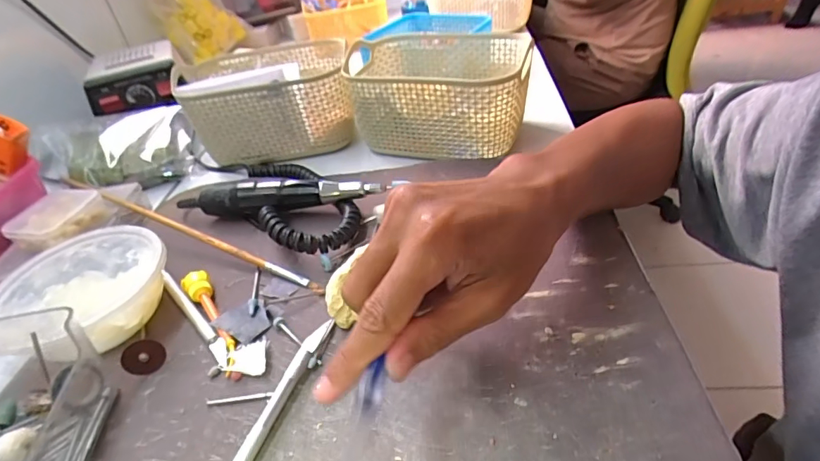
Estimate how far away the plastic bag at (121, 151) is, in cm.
46.9
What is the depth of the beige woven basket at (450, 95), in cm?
44.7
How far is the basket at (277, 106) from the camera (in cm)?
48.1
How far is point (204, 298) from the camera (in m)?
0.288
